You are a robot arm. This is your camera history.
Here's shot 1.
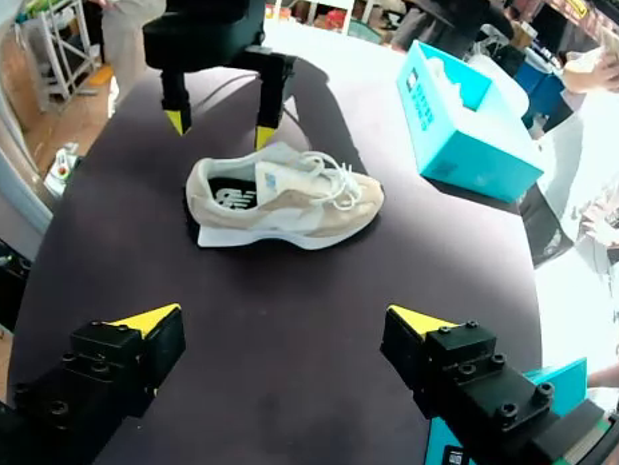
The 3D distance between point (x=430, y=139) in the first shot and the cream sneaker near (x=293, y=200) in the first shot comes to 35 centimetres.
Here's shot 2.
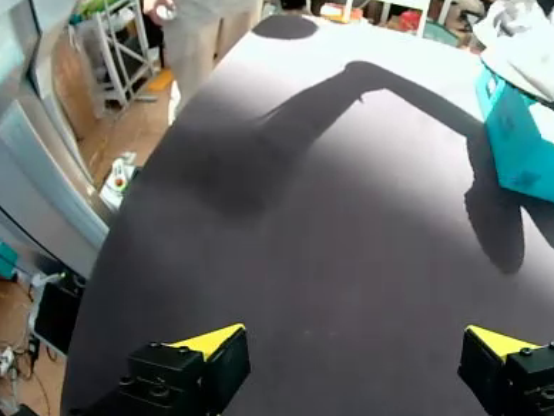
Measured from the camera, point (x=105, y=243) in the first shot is 33 centimetres away.
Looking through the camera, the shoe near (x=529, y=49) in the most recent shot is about 21 centimetres away.
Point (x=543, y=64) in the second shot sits 19 centimetres from the camera.
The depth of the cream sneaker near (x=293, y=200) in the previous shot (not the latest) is 32 centimetres.
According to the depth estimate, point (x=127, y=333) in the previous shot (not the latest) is 7 centimetres from the camera.
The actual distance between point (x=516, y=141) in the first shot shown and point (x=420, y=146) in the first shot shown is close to 31 centimetres.
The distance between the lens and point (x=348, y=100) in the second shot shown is 57 centimetres.
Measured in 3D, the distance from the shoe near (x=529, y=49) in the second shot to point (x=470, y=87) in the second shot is 48 centimetres.
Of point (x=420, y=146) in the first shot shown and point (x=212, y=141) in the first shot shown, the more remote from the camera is point (x=420, y=146) in the first shot shown.
